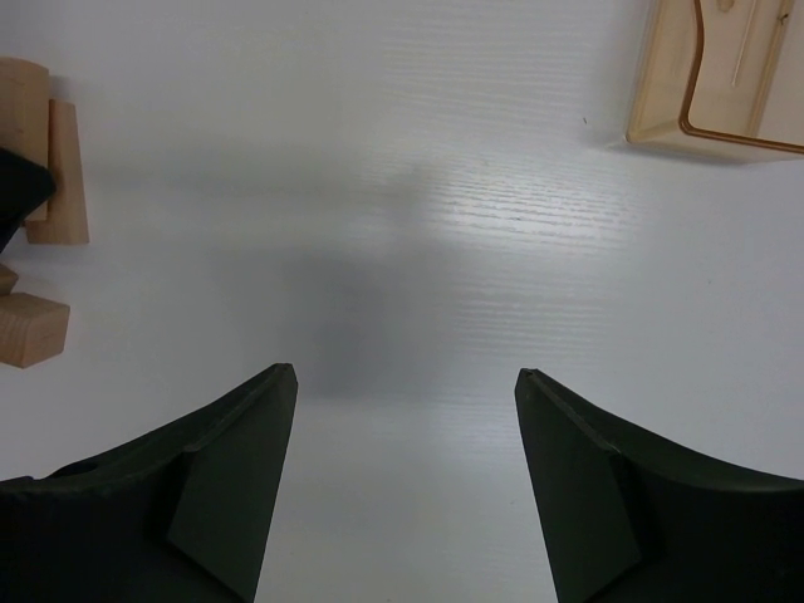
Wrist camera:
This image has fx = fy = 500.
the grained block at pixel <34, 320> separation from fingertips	23 cm
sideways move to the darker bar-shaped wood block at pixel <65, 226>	left: 18 cm
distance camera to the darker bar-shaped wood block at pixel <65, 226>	26 cm
